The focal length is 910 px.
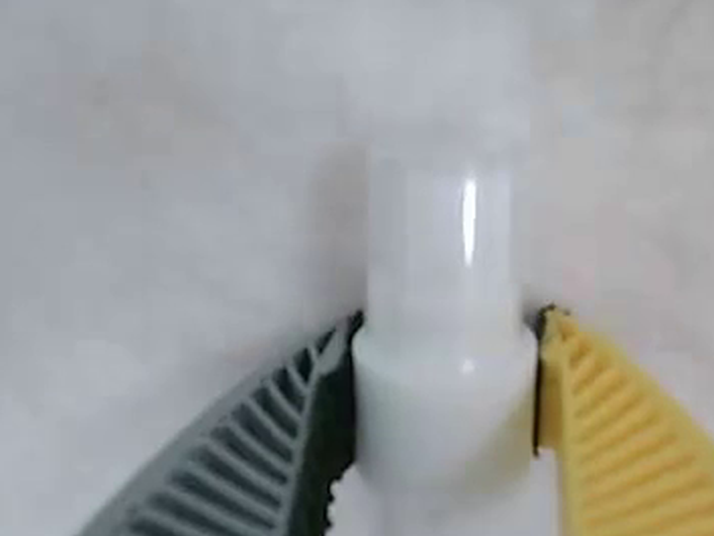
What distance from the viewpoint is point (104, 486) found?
0.137 metres

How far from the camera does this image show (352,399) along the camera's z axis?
11.7cm

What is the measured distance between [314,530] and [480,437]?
2.4cm

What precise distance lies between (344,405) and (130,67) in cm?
5.0

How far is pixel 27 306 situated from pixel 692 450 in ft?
0.285

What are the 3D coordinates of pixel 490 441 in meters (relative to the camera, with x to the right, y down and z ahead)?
(0.016, 0.021, 0.109)

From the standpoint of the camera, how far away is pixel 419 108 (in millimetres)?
115

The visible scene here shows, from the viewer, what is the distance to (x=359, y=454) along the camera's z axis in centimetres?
11.7

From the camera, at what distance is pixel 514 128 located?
4.54 inches

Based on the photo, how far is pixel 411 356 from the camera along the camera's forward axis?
109 mm

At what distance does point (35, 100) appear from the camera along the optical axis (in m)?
0.119

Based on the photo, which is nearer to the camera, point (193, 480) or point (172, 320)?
point (193, 480)

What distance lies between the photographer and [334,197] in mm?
120

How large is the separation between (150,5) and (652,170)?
0.067 metres

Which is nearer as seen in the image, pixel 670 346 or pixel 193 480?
pixel 193 480

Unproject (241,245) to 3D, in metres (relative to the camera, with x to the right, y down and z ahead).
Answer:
(-0.015, -0.003, 0.123)

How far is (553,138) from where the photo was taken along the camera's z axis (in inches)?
4.54

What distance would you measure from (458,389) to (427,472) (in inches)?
0.46

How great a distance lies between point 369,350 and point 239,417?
1.7 cm

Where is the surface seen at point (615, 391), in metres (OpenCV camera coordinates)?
(0.029, 0.014, 0.102)

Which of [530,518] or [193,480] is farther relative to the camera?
[530,518]
